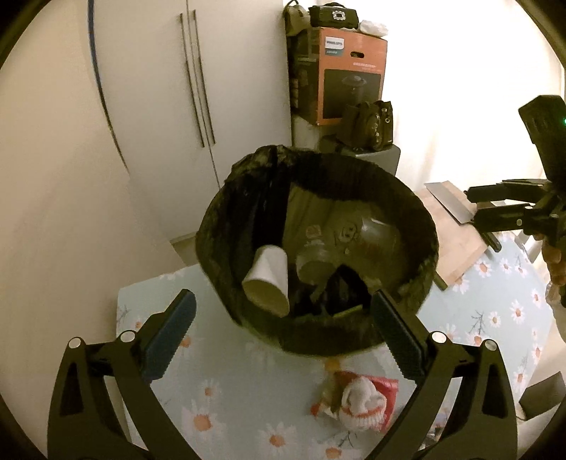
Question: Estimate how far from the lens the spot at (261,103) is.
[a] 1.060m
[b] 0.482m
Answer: [a] 1.060m

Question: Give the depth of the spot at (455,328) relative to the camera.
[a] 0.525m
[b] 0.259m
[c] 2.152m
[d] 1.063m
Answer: [b] 0.259m

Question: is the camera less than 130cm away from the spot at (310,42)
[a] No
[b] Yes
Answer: [b] Yes

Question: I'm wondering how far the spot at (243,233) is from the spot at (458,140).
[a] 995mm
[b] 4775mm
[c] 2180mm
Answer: [a] 995mm

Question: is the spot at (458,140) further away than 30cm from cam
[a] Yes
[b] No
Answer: [a] Yes

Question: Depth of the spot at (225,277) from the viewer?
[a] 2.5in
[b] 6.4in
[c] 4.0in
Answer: [b] 6.4in

